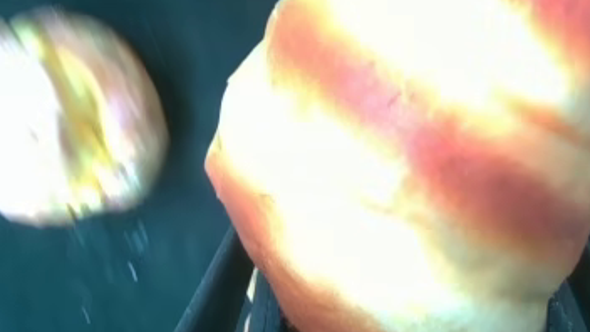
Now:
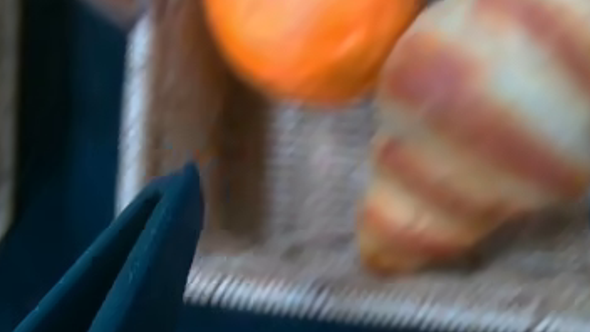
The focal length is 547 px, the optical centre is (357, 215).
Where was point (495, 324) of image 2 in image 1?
out of view
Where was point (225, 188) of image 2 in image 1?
out of view
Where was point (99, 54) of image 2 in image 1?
out of view
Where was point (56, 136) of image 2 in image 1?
out of view
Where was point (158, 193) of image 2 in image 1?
on the gripper
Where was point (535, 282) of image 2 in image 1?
out of view
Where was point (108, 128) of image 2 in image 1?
out of view
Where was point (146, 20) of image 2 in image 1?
out of view
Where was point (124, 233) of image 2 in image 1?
on the gripper
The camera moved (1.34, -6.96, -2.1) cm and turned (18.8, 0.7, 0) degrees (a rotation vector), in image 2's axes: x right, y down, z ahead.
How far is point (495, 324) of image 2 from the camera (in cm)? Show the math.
Match in image 1: out of view, so can't triangulate
Depth by eye ≈ 16.6 cm
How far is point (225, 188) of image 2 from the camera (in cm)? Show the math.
Match in image 1: out of view, so can't triangulate
Depth by eye ≈ 23.6 cm
